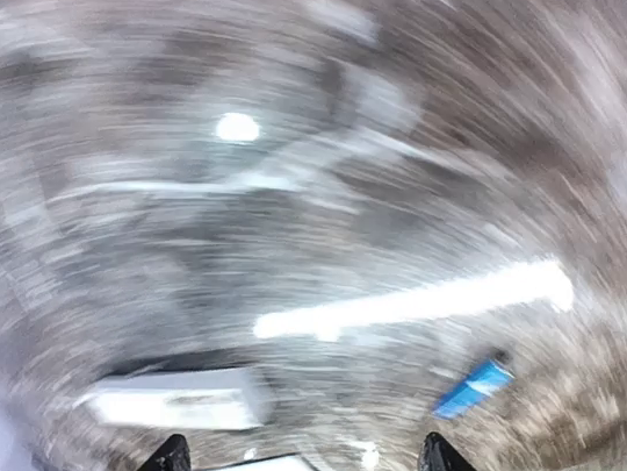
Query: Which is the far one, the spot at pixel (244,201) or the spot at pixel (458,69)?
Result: the spot at pixel (244,201)
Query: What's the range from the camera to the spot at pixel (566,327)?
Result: about 0.143 metres
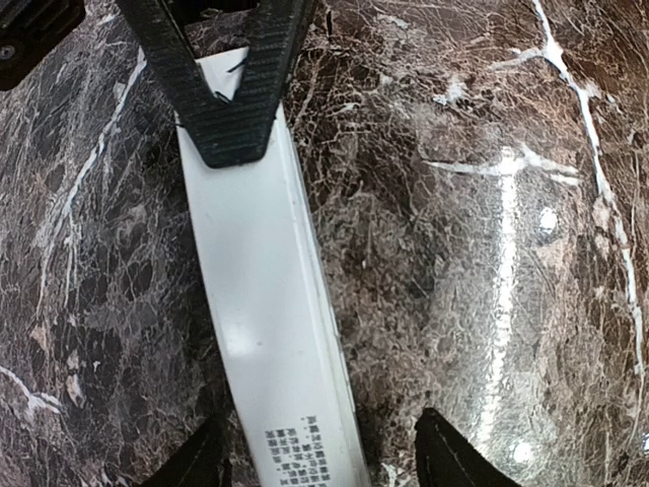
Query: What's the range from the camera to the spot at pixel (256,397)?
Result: about 0.083 metres
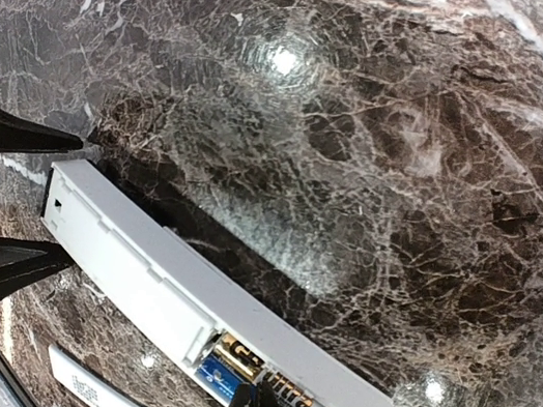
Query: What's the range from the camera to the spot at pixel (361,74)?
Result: about 0.092 metres
